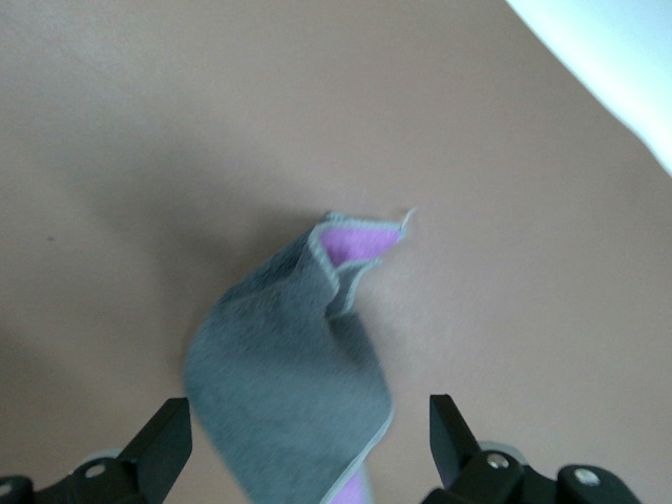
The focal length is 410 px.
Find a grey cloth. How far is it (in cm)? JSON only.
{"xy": [288, 393], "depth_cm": 24.1}
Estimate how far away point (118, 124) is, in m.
0.241
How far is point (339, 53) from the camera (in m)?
0.255
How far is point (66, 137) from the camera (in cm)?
23.8
